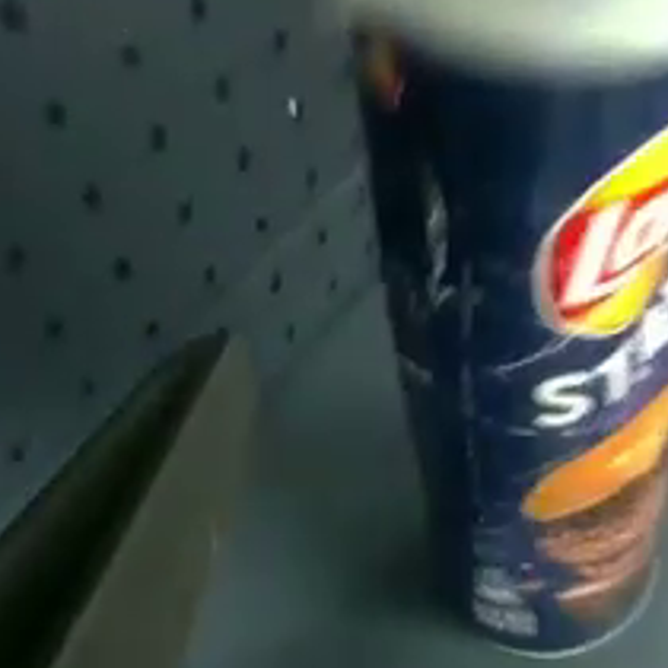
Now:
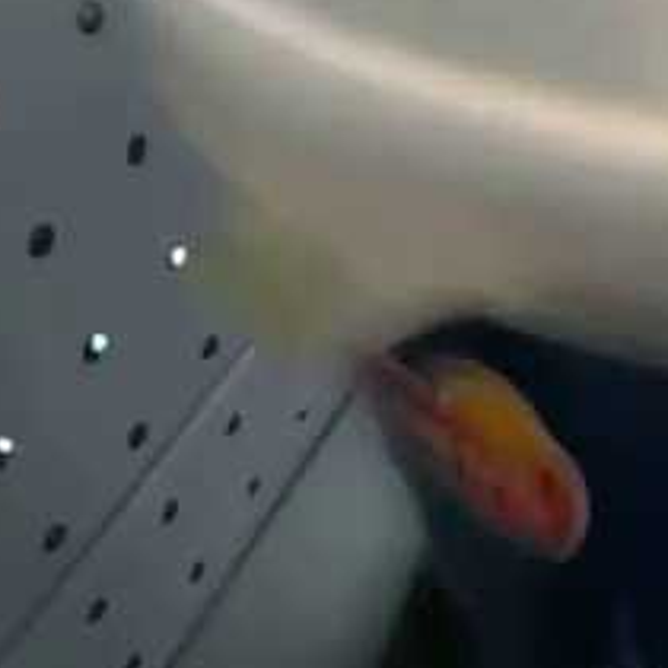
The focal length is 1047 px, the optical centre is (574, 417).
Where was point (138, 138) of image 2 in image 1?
[286, 32]
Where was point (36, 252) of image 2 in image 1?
[223, 93]
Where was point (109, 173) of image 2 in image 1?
[268, 51]
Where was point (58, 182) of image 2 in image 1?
[239, 52]
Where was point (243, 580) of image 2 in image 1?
[324, 347]
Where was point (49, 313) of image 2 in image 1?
[226, 131]
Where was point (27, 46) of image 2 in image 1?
out of view
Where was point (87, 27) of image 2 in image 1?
out of view
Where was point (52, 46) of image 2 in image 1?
out of view
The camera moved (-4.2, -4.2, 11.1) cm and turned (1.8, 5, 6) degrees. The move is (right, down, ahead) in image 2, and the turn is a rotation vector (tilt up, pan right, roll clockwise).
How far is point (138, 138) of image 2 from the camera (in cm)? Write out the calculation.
In image 1: (286, 32)
Lens distortion: small
Corrected for the turn = (286, 32) rotated by (-1.8, -5, -6) degrees = (151, 95)
Shift in y = 95 - 138 = -43 px
Pixels from centre = 95 - 417 = -322 px
Depth = (focal length * move down - pixels from centre * move ahead) / shift = (1047 * (-4.2) - (-322) * 11.1) / (-43) = (-4397.4 - (-3574.2)) / (-43) = -823.2 / (-43) = 19.1 cm
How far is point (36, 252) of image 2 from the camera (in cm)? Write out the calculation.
In image 1: (223, 93)
Lens distortion: small
Corrected for the turn = (223, 93) rotated by (-1.8, -5, -6) degrees = (90, 162)
Shift in y = 162 - 252 = -90 px
Pixels from centre = 162 - 417 = -255 px
Depth = (focal length * move down - pixels from centre * move ahead) / shift = (1047 * (-4.2) - (-255) * 11.1) / (-90) = (-4397.4 - (-2830.5)) / (-90) = -1566.9 / (-90) = 17.4 cm
